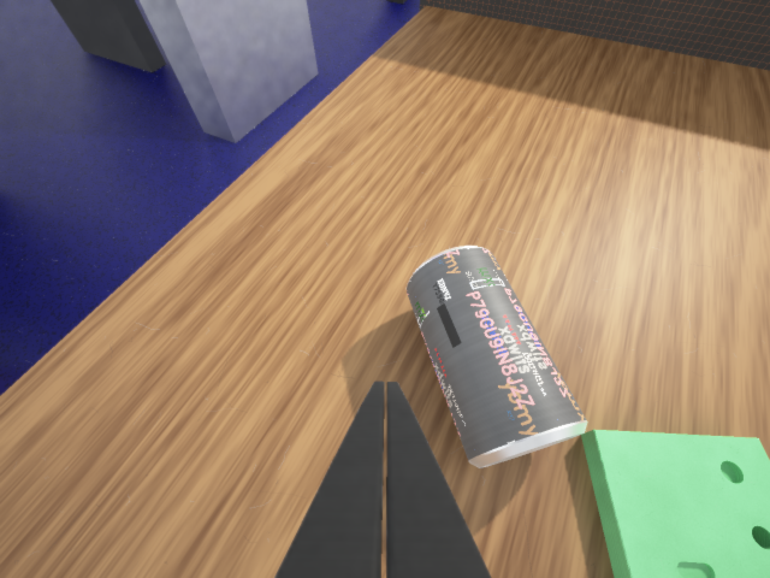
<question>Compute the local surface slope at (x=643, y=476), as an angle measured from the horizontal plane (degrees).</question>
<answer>0°</answer>
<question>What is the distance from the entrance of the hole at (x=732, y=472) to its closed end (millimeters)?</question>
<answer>5mm</answer>
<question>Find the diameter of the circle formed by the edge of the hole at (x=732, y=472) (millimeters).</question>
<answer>11mm</answer>
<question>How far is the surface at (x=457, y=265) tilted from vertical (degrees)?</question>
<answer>81°</answer>
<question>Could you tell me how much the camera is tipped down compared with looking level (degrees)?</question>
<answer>58°</answer>
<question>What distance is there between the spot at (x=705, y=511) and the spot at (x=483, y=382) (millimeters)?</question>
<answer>139mm</answer>
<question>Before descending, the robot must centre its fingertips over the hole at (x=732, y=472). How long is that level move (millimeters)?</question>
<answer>194mm</answer>
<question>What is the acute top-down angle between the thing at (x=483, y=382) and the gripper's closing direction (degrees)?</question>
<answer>74°</answer>
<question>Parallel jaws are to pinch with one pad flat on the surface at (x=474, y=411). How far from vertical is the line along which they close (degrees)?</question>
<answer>53°</answer>
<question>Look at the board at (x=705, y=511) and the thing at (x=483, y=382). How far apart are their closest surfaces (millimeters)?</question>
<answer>18mm</answer>
